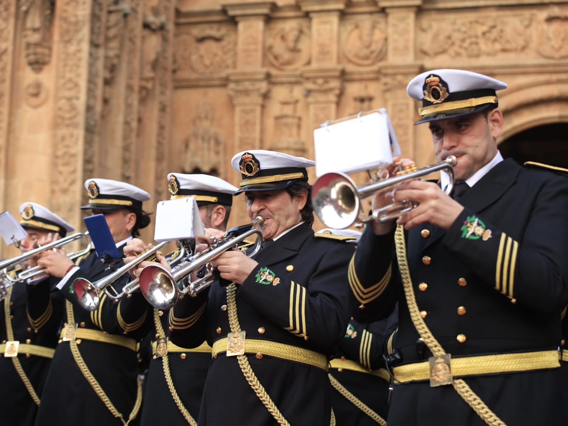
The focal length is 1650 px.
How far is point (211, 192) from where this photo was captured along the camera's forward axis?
1026 centimetres

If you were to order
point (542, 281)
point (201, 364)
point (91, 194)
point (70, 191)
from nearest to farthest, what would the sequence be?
point (542, 281), point (201, 364), point (91, 194), point (70, 191)

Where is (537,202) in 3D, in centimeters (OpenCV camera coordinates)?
(93, -4, 602)

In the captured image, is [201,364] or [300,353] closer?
[300,353]

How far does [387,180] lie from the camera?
556 centimetres

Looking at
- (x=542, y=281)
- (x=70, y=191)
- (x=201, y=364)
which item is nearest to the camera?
(x=542, y=281)

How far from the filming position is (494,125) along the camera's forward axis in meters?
6.40

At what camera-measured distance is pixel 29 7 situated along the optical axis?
22.8 m

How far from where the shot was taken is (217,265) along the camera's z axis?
7.52 metres

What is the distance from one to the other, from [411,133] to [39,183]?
6474 mm

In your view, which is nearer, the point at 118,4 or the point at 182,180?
the point at 182,180

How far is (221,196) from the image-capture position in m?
10.3

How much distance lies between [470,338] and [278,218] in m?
2.53

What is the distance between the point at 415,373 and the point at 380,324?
523 centimetres

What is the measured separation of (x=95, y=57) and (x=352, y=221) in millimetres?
17916

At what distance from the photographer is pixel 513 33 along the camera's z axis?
26.1 meters

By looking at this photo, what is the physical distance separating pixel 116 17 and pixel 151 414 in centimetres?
1537

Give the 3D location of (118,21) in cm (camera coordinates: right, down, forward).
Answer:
(-243, -281, 2431)

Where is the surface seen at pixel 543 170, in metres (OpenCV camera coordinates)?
(0.99, -0.16, 6.33)

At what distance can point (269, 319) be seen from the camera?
7.58 meters

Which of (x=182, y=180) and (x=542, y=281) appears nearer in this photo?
(x=542, y=281)

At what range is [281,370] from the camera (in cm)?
755

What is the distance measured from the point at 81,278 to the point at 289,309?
222 cm
